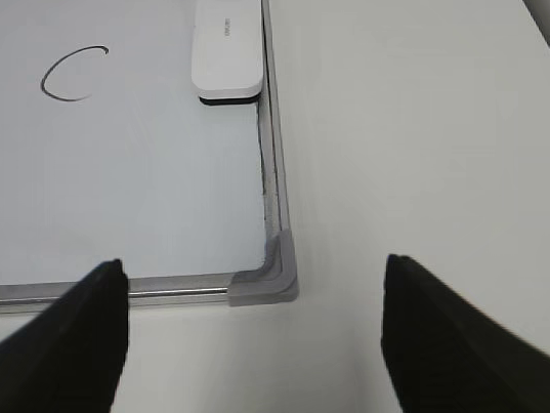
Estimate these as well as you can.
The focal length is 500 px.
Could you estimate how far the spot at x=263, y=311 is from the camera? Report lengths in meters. Roughly 0.343 meters.
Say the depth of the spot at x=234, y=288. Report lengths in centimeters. It's 33.6 centimeters away.
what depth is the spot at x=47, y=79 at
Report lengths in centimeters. 45.7 centimeters from the camera.
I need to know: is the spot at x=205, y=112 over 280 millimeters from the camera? Yes.
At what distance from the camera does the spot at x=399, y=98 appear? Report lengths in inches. Roughly 17.5 inches from the viewpoint.
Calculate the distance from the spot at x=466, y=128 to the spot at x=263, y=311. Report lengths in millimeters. Somewhere around 230 millimeters.
